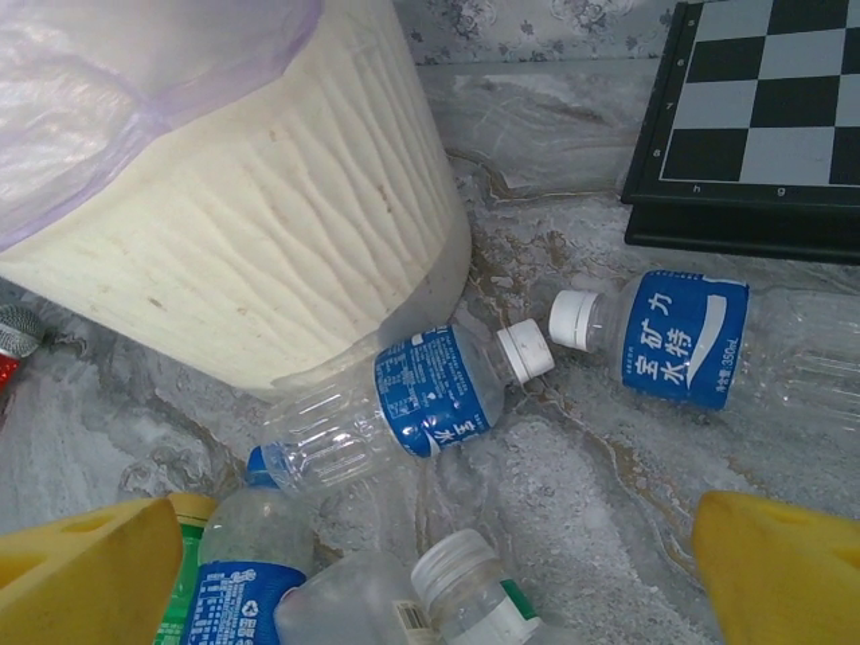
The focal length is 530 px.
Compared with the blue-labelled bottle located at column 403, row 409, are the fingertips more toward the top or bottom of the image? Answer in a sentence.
The fingertips are nearer the bottom of the image than the blue-labelled bottle located at column 403, row 409.
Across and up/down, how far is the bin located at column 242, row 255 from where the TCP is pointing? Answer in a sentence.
The end effector points straight at the bin located at column 242, row 255 after shifting 3.1 inches to the left and 0.2 inches up.
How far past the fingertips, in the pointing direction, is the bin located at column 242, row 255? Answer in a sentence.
For the fingertips to be even with the bin located at column 242, row 255, the arm must advance 5.5 inches.
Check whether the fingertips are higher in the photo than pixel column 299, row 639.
Yes.
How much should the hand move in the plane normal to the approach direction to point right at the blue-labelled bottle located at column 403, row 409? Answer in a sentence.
The in-plane displacement from the gripper axis to the blue-labelled bottle located at column 403, row 409 amounts to 0.6 inches to the left and 3.1 inches down.
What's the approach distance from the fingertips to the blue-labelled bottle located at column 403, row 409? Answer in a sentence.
Moving straight along its axis, the tool tip reaches the level of the blue-labelled bottle located at column 403, row 409 after 6.0 inches.
